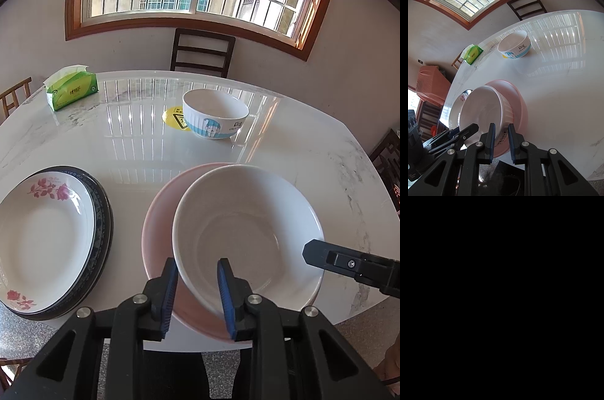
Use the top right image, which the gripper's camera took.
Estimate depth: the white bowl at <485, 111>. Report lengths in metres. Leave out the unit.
0.188
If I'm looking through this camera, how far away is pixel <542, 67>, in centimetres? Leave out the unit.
22.7
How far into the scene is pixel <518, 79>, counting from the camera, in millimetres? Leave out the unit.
262
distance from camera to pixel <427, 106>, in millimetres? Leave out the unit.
2042
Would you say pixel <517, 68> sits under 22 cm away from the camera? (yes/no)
no
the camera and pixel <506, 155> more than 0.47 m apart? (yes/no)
no
